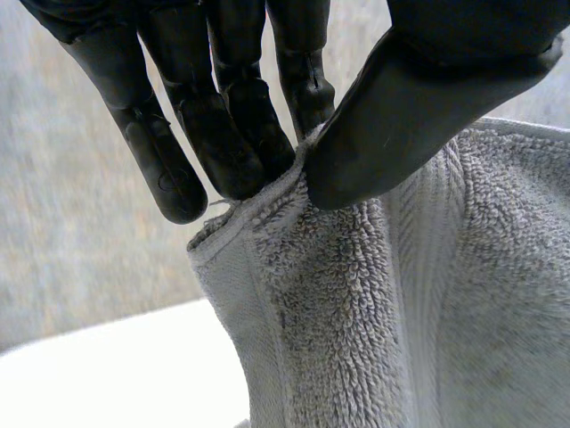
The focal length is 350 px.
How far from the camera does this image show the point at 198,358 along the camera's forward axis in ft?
1.531

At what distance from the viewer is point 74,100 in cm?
53.0

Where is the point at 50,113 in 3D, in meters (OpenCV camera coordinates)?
(-0.355, -0.156, 0.522)

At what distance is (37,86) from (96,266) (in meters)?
0.286

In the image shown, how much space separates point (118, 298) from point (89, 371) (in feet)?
0.468

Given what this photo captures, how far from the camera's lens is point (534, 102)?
2.917 ft

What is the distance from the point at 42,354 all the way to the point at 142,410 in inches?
9.75

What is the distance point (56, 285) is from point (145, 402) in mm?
278

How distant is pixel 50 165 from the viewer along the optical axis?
0.531m

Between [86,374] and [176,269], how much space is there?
0.209m

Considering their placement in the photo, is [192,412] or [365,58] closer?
[192,412]

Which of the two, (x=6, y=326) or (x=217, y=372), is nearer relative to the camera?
(x=217, y=372)

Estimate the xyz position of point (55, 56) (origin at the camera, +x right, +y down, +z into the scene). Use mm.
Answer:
(-342, -238, 514)

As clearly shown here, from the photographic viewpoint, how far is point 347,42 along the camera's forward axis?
0.677 m

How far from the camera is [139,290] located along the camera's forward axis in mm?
601

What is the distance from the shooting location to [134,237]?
23.07 inches

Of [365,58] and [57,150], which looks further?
[365,58]

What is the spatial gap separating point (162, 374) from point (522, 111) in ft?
3.252

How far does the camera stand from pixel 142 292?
603 mm

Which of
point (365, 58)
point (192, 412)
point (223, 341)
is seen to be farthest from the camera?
point (365, 58)

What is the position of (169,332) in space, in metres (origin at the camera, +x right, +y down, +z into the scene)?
(-0.181, 0.180, 0.543)

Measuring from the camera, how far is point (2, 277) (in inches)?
20.80

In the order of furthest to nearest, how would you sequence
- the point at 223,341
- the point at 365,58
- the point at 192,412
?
1. the point at 365,58
2. the point at 223,341
3. the point at 192,412
